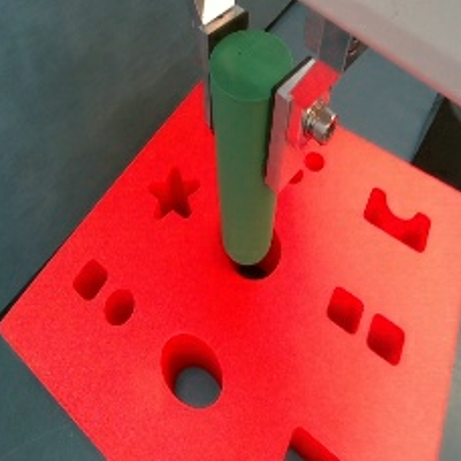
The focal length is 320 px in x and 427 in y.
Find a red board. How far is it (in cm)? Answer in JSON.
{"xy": [344, 352], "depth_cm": 17.7}
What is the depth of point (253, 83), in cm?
11.7
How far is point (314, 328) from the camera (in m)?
0.18
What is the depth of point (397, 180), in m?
0.23
